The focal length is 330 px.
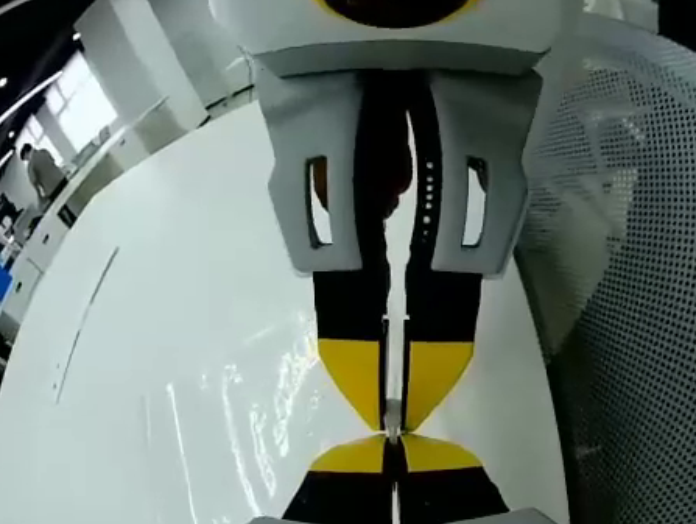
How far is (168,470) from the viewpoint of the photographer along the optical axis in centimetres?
19.4

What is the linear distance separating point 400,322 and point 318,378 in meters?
0.066

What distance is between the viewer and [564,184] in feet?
0.607

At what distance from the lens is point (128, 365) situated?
0.936 ft

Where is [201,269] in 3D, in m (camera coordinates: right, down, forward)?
(-0.159, 0.006, 0.334)

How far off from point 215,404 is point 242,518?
0.292 ft

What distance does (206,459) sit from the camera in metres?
0.192

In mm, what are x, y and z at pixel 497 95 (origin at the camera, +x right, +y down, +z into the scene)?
(35, -42, 68)

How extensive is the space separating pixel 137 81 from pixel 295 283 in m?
4.799

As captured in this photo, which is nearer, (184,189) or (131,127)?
(184,189)

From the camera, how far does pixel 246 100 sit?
4078mm

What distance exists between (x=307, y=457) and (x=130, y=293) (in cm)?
34.2

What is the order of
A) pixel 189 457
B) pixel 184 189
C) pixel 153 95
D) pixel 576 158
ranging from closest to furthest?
pixel 576 158
pixel 189 457
pixel 184 189
pixel 153 95

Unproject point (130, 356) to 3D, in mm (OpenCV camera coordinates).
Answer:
(-243, 97, 294)

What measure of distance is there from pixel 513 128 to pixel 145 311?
1.280 ft

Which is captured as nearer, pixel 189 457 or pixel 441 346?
pixel 441 346

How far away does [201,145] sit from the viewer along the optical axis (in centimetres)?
64.8

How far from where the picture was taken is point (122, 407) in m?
0.252

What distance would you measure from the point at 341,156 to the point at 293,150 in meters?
0.014

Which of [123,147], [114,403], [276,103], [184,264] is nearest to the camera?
[276,103]

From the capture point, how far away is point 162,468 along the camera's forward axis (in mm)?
196

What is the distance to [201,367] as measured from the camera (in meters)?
0.247

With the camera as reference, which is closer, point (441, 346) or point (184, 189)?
point (441, 346)
